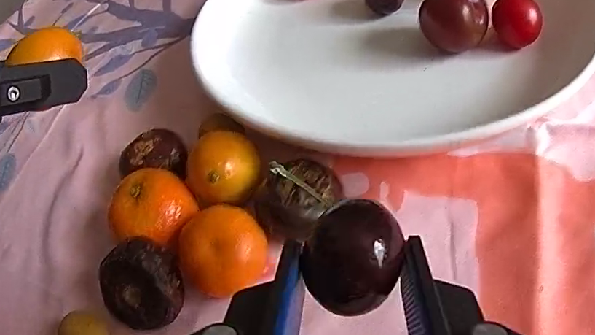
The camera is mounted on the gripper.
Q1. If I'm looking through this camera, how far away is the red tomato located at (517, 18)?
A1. 0.230 metres.

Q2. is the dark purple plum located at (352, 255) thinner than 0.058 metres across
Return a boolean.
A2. True

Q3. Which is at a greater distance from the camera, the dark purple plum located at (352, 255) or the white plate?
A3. The white plate.

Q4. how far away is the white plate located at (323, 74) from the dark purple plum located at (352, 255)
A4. 0.166 metres.

